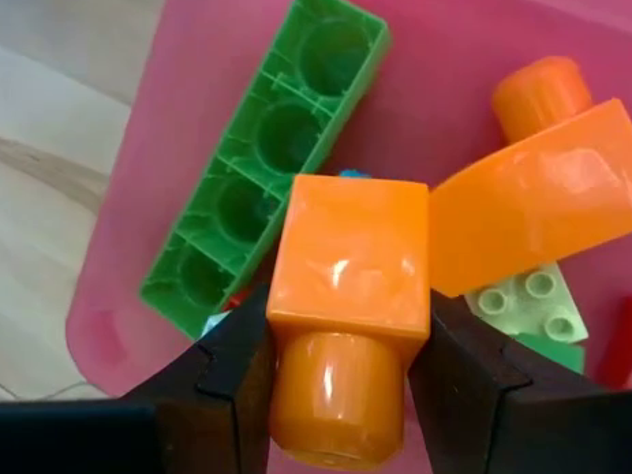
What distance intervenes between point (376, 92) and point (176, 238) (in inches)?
3.75

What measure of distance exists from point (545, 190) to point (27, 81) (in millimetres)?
235

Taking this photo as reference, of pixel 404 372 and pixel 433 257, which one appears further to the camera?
pixel 433 257

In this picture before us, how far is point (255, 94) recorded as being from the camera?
15.0 centimetres

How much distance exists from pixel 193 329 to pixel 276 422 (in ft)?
0.297

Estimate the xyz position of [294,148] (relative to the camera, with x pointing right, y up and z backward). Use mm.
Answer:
(-8, 32, -159)

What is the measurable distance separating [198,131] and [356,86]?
0.281 ft

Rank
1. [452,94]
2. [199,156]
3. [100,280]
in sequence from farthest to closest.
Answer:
1. [100,280]
2. [199,156]
3. [452,94]

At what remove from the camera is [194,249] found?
167 mm

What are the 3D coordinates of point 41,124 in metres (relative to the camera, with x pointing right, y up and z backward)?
(-0.137, 0.056, -0.215)

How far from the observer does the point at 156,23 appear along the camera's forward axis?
194 mm

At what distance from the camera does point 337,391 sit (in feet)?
0.268

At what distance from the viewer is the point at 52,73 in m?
0.210

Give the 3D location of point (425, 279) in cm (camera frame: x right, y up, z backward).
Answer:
(2.1, -0.8, -8.8)

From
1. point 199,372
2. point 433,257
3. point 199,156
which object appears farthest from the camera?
point 199,156

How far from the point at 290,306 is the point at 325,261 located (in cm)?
1.2

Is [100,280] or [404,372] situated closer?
[404,372]

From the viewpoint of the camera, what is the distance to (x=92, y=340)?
22.4cm

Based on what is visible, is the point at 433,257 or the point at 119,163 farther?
the point at 119,163

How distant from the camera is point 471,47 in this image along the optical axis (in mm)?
165

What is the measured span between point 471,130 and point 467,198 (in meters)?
0.042

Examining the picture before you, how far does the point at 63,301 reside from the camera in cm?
22.5

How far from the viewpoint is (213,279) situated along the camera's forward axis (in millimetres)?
172
